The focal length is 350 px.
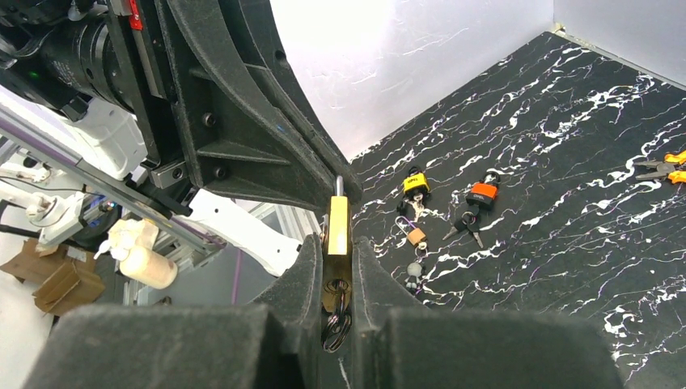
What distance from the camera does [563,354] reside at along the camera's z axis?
0.031m

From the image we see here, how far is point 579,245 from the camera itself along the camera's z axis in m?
0.550

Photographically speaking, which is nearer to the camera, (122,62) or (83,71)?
(122,62)

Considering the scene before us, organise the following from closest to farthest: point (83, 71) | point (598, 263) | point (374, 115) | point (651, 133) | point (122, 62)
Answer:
point (122, 62) → point (83, 71) → point (598, 263) → point (651, 133) → point (374, 115)

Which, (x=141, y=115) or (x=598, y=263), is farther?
(x=598, y=263)

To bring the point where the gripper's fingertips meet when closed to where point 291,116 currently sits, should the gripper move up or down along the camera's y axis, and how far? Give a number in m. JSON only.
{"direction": "up", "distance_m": 0.056}

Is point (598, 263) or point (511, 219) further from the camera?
point (511, 219)

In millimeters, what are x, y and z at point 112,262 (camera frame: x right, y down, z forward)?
(-1580, 443, 2379)

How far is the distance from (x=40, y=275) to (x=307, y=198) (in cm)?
279.2

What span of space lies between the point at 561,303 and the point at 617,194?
21.1 centimetres

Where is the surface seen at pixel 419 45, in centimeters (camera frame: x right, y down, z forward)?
(16.9, -33.9, 77.8)

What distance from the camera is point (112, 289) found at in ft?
7.295

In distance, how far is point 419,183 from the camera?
27.94 inches

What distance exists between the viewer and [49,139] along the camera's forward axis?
0.601m

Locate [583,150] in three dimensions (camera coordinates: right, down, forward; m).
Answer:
(0.436, -0.087, 0.631)

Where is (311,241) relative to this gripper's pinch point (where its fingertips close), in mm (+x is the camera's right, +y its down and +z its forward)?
(-5, -1, -13)

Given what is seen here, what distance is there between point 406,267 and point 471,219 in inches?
5.84

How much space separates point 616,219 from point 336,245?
606mm

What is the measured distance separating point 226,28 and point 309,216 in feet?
2.274

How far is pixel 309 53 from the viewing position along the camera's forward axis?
27.92 inches

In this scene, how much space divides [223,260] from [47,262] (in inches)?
80.07

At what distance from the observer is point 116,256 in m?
0.827

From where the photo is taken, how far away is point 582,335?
3.2cm

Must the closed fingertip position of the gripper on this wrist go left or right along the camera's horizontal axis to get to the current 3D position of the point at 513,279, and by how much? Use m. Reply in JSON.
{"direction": "right", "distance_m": 0.282}

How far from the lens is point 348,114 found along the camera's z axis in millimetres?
835

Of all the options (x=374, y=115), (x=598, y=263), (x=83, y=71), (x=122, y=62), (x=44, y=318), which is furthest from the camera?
(x=44, y=318)

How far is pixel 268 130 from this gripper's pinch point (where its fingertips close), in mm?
54
